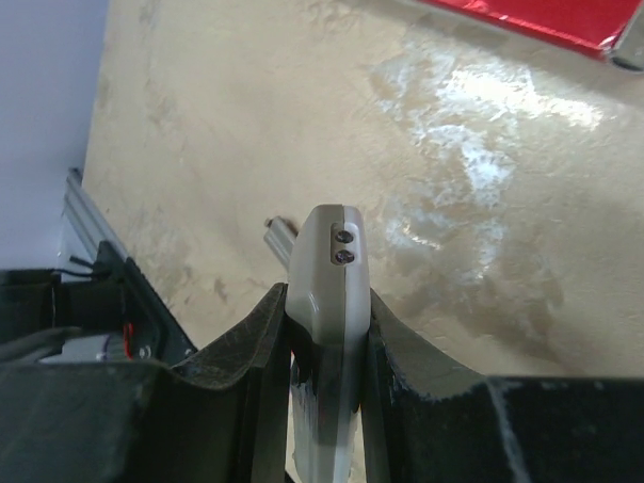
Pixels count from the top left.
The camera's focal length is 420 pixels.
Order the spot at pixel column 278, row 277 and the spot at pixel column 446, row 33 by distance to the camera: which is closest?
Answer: The spot at pixel column 446, row 33 is in front.
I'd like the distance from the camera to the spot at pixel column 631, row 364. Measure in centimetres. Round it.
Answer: 15 cm from the camera.
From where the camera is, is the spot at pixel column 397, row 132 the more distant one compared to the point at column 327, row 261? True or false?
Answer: true
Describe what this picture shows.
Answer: A black gripper holds a pale, glossy object above a worn beige surface, with part of a red object at the top and dark equipment at the left.
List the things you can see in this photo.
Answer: A pale glossy object with two dark dots, black gripper fingers, a red object, dark equipment with cables, and a worn beige surface.
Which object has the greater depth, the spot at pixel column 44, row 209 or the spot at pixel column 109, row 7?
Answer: the spot at pixel column 44, row 209
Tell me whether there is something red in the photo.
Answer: Yes, at the top right.
